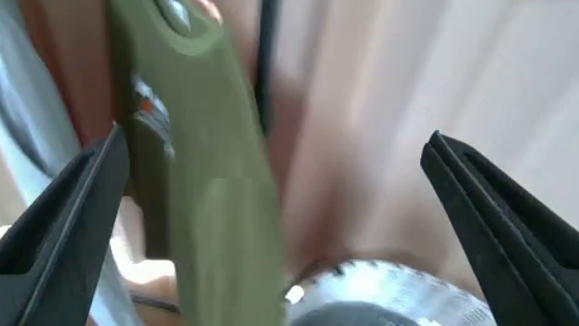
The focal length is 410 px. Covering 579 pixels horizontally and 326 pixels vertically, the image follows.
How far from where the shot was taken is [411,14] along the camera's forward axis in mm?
552

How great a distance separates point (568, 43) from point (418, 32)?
197 millimetres

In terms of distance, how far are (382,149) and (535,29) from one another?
27.7 cm

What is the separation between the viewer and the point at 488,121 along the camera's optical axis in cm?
68.3

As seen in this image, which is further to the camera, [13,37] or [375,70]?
[375,70]

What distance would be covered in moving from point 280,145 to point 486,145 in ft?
1.11

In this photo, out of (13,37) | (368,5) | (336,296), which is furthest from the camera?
(336,296)

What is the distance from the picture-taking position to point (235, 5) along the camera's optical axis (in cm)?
58.6

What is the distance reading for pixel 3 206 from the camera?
1.09m

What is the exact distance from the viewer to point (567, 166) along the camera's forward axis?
2.408 feet

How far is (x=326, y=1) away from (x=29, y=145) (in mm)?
392

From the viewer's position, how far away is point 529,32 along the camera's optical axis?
57.0cm

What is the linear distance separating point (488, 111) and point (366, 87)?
199 mm

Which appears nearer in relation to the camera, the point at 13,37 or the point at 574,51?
the point at 13,37

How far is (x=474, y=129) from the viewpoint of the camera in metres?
0.69

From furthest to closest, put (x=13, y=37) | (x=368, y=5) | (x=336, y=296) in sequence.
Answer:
(x=336, y=296)
(x=368, y=5)
(x=13, y=37)

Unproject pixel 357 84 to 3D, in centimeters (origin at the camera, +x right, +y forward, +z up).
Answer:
(10.2, 63.1, 11.9)

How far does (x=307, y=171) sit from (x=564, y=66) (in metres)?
0.41

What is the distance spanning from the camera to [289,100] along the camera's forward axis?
2.148 ft

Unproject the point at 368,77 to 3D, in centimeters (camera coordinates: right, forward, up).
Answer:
(11.8, 62.5, 12.7)

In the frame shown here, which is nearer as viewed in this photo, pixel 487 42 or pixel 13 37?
pixel 13 37

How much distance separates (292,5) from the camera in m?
0.56

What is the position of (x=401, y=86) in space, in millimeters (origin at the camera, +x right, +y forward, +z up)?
(168, 636, 115)
